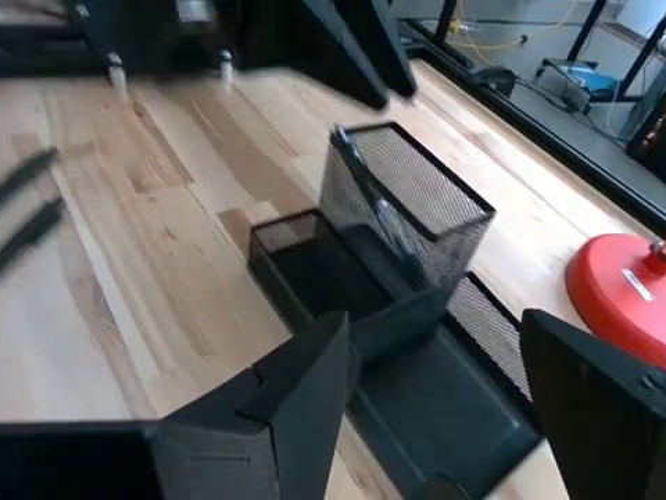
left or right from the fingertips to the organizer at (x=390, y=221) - left
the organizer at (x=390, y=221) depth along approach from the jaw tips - 0.155 m
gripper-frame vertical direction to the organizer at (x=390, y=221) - down
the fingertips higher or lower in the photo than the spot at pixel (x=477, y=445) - higher
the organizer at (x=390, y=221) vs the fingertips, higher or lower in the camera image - higher
